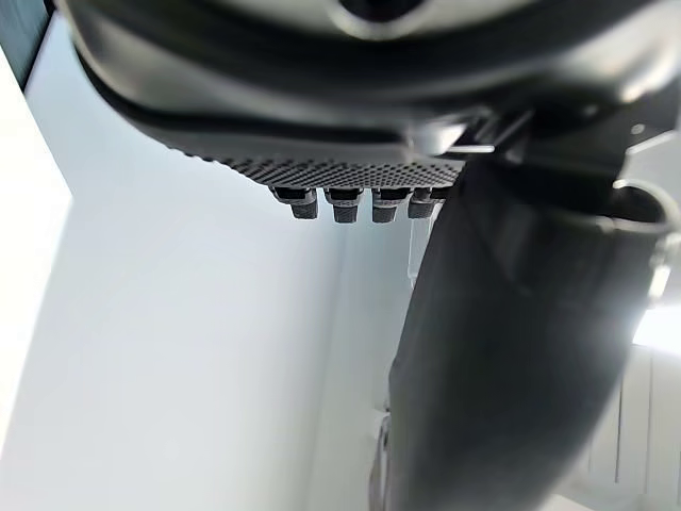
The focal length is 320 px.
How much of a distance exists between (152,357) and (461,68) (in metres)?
1.539

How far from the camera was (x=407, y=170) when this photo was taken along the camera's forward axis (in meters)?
0.071

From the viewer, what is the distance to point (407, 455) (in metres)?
0.062

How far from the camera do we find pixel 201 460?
129.6cm

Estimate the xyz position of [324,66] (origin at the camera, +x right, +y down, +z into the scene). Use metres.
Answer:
(-0.004, -0.027, 0.042)

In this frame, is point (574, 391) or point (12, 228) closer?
point (574, 391)

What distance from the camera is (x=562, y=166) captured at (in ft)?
0.155

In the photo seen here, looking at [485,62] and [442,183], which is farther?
[442,183]

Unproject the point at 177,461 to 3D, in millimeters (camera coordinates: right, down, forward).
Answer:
(-708, 758, 1266)

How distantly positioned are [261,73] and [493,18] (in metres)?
0.030

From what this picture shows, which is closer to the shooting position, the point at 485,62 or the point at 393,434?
the point at 485,62

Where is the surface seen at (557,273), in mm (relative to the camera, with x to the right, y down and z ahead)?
(30, 0, 47)

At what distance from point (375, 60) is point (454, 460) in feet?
0.207

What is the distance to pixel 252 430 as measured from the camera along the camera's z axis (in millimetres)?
1378

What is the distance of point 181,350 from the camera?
132.2 centimetres

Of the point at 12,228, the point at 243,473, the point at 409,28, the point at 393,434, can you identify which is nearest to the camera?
the point at 409,28

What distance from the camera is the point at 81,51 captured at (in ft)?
0.140

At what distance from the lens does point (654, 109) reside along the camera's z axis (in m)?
0.041

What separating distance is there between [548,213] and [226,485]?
5.410 ft

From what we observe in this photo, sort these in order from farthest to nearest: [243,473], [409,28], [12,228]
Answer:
[243,473], [12,228], [409,28]

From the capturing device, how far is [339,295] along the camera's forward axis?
160.8 cm

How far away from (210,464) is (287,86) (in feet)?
5.291

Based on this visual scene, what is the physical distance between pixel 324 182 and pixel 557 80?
0.055 meters
